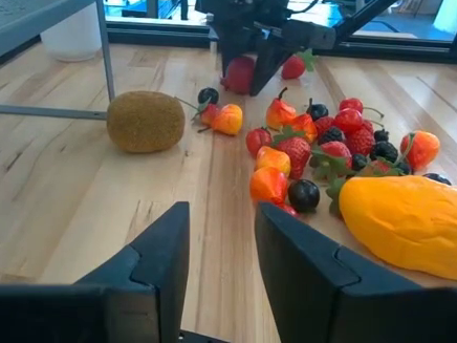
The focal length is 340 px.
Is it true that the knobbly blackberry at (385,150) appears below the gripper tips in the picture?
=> no
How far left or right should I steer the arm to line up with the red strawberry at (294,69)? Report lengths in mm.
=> 123 right
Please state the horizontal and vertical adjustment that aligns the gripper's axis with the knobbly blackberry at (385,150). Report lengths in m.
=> 0.161 right; 0.045 down
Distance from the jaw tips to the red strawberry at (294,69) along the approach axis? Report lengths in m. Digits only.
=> 0.389
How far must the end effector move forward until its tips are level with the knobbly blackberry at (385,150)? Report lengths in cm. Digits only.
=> 19.7
